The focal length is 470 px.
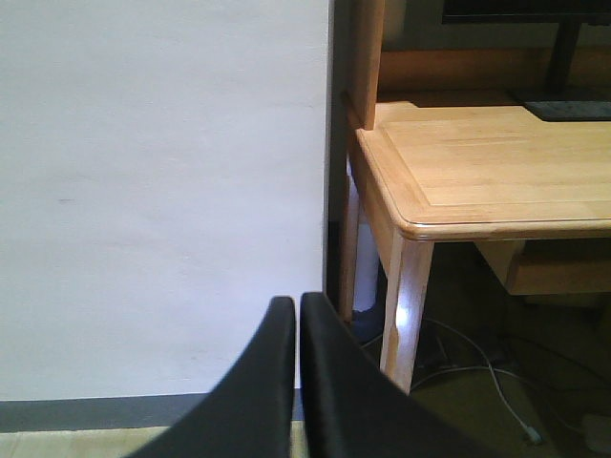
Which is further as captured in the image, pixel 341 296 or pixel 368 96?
pixel 341 296

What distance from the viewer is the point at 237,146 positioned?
2.603 feet

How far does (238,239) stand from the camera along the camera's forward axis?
0.887m

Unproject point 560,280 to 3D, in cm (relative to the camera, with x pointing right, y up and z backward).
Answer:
(32.8, -8.8, -59.6)

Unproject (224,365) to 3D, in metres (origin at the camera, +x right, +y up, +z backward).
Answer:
(-0.160, -0.349, -1.054)

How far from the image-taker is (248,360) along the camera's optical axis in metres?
0.086

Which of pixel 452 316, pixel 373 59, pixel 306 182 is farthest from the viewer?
pixel 452 316

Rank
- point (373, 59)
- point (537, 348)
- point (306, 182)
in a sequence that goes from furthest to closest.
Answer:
1. point (537, 348)
2. point (306, 182)
3. point (373, 59)

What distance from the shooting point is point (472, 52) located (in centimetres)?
95.8

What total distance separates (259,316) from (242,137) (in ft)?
1.300

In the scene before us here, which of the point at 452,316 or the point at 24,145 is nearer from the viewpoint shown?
the point at 24,145

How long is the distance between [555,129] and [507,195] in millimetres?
272

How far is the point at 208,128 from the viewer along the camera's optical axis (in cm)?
77.5

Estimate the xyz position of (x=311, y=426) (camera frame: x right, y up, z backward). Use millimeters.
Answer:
(3, -39, -86)

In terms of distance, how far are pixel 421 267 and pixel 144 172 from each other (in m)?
0.487

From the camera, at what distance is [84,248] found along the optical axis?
879mm

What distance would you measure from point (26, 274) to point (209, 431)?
3.216 ft

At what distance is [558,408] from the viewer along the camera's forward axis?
1.199 m

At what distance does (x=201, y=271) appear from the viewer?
36.19 inches

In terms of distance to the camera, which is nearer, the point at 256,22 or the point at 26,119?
the point at 256,22

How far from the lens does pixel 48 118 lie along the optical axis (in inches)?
29.66

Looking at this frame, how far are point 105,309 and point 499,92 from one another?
0.907 metres
